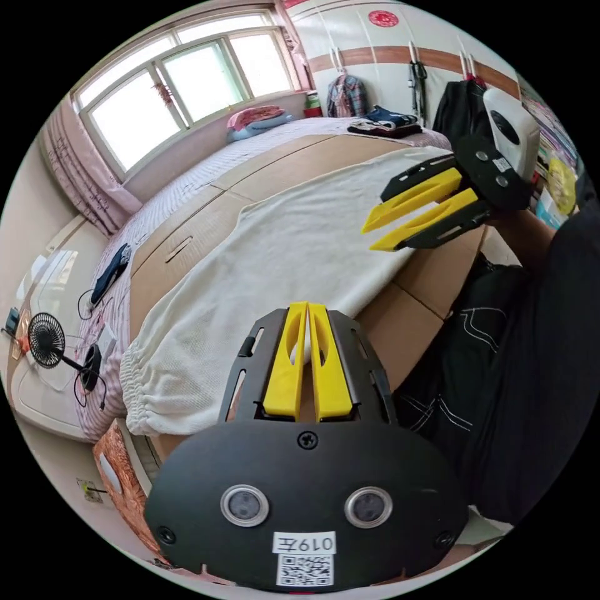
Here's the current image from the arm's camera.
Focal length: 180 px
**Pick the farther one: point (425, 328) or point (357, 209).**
point (357, 209)

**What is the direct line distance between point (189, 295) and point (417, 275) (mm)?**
491 millimetres

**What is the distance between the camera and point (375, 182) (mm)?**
430 millimetres

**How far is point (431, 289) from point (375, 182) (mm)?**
369 millimetres

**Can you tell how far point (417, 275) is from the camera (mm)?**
297 millimetres

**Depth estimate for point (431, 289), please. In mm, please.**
280 millimetres

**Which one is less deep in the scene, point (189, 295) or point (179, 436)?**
point (179, 436)

